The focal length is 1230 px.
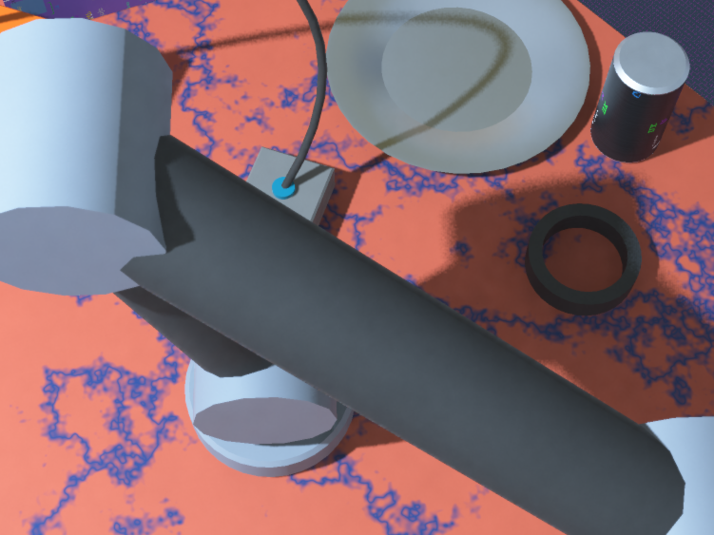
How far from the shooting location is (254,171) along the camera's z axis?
1.108m

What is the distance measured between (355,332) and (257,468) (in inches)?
13.36

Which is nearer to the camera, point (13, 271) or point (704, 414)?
point (13, 271)

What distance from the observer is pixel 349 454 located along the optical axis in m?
1.029

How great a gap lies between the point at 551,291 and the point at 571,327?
3.9 centimetres

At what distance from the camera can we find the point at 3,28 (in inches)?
40.74

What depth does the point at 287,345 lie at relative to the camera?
69.5cm

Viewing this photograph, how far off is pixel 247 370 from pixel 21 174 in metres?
0.297

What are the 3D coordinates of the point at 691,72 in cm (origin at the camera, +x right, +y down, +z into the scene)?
(61.1, -35.6, 223.2)

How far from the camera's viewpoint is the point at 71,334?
1076 millimetres

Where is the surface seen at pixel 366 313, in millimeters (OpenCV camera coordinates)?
(5, 26, 695)

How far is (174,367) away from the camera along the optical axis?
106.3 centimetres

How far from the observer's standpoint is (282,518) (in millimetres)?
1005

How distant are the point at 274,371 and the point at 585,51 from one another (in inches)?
19.73

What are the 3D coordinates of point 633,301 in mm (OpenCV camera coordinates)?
(247, 31, 1093)

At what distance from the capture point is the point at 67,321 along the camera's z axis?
108.1 cm

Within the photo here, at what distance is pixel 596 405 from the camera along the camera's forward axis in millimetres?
752

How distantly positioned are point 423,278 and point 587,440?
0.389m

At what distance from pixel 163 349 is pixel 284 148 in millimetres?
228
